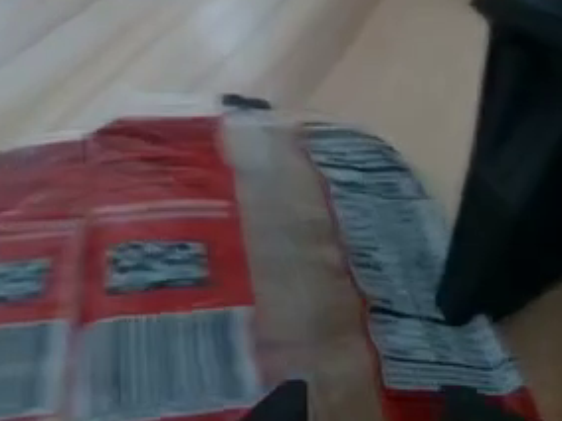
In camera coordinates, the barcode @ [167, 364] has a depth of 15 centimetres.
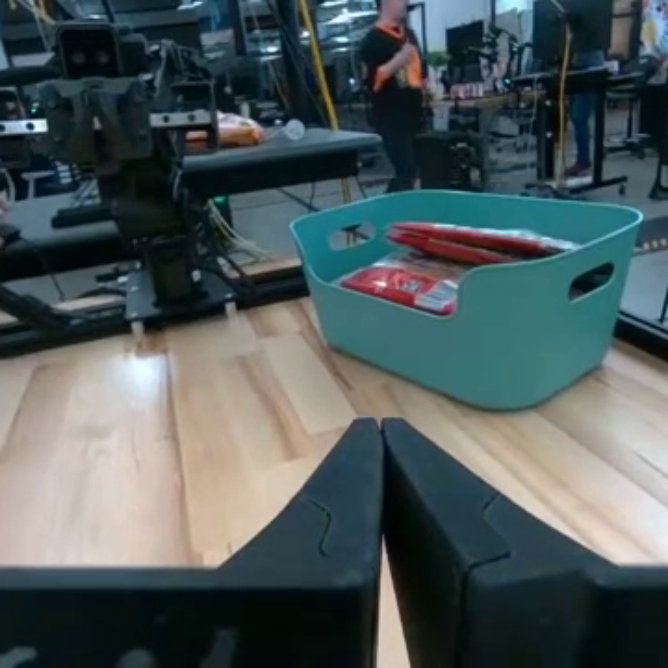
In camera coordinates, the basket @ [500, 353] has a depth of 41 centimetres.
